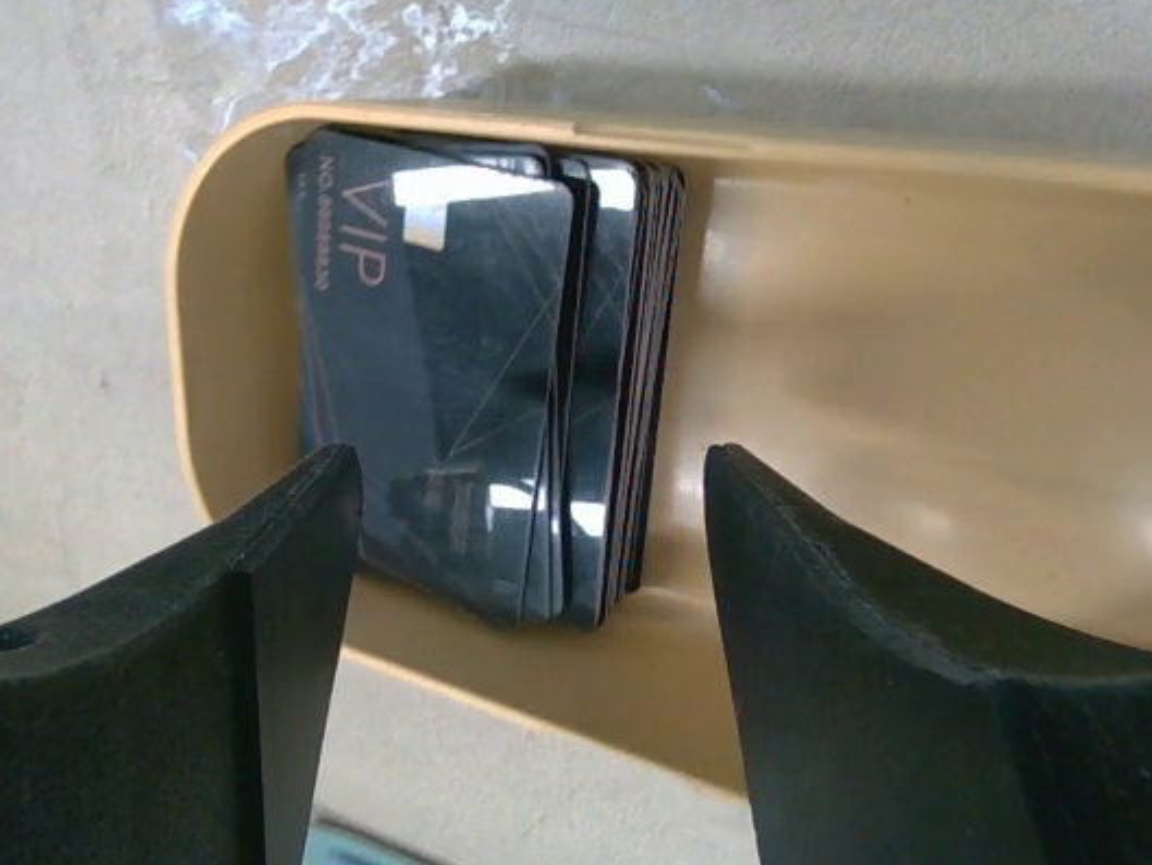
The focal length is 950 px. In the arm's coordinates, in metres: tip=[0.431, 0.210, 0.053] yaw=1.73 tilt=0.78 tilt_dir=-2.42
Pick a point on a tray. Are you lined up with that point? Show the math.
Tray: pixel (1083, 367)
Where the gripper would land if it went straight down: (564, 440)
Gap right in the picture ≈ 0.076 m
Gap up in the picture ≈ 0.017 m
Picture right, in the arm's axes = (cos(yaw), sin(yaw)) = (cos(1.73), sin(1.73)) = (-0.159, 0.987)
Picture up, in the arm's axes = (-sin(yaw), cos(yaw)) = (-0.987, -0.159)
Move = gap right × picture right + gap up × picture up = 0.076 × (-0.159, 0.987) + 0.017 × (-0.987, -0.159) = (-0.029, 0.072) m
Target = tip + move = (0.431, 0.210) + (-0.029, 0.072) = (0.402, 0.282) m
Distance to move = √((-0.029)² + 0.072²) = 0.078 m
Lined up (within 0.02 m)? 0.078 ≥ 0.02, so no
